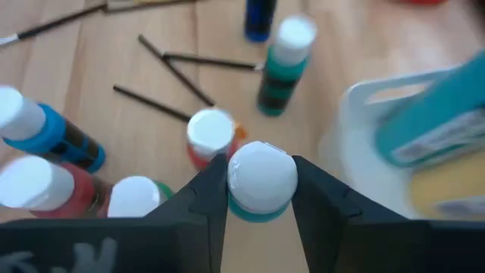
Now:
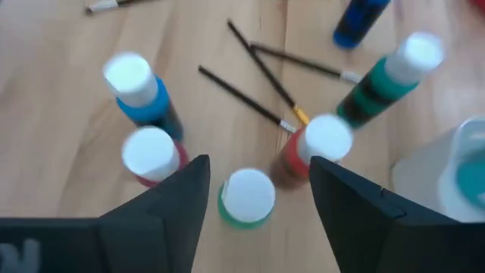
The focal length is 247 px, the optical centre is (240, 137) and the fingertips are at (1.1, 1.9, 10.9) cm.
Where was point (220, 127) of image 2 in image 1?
[142, 141]
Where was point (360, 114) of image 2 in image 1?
[276, 101]
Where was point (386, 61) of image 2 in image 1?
[274, 47]
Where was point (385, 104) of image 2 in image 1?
[288, 86]
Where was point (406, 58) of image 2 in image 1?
[285, 40]
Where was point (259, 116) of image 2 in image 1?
[181, 123]
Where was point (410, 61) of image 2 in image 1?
[288, 43]
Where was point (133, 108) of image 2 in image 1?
[21, 141]
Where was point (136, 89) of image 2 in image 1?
[7, 120]
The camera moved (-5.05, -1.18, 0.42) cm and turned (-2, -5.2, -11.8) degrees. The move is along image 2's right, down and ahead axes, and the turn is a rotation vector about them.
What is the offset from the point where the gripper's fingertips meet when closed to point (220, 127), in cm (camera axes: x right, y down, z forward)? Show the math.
In image 1: (142, 141)
Lens distortion: small
Without the rotation = (142, 141) rotated by (2, 5.2, 11.8) degrees = (169, 115)
Shift in x = 169 - 220 = -51 px
Pixels from centre = 169 - 240 = -71 px
Depth = (focal length * move right - pixels from centre * move ahead) / shift = (247 * (-5.05) - (-71) * 0.42) / (-51) = (-1247.35 - (-29.82)) / (-51) = -1217.53 / (-51) = 23.9 cm
Right of the camera = (x - centre x) * depth / focal length = (220 - 240) * 23.9 / 247 = -1.9 cm
Down from the camera = (y - centre y) * depth / focal length = (127 - 137) * 23.9 / 247 = -1.0 cm
From the fingertips = (right, down, depth) - fingertips = (-1.9, -1.0, 23.9) - (1.1, 1.9, 10.9) = (-3.0, -2.9, 13.0) cm
Between the fingers? no
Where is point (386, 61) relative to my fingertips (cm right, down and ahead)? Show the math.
In image 1: (274, 47)
Lens distortion: small
Without the rotation = (274, 47) rotated by (2, 5.2, 11.8) degrees = (317, 47)
Shift in x = 317 - 386 = -69 px
Pixels from centre = 317 - 240 = 77 px
Depth = (focal length * move right - pixels from centre * move ahead) / shift = (247 * (-5.05) - 77 * 0.42) / (-69) = (-1247.35 - 32.34) / (-69) = -1279.69 / (-69) = 18.5 cm
Right of the camera = (x - centre x) * depth / focal length = (386 - 240) * 18.5 / 247 = 10.9 cm
Down from the camera = (y - centre y) * depth / focal length = (61 - 137) * 18.5 / 247 = -5.7 cm
From the fingertips = (right, down, depth) - fingertips = (10.9, -5.7, 18.5) - (1.1, 1.9, 10.9) = (9.8, -7.6, 7.6) cm
Between the fingers? no
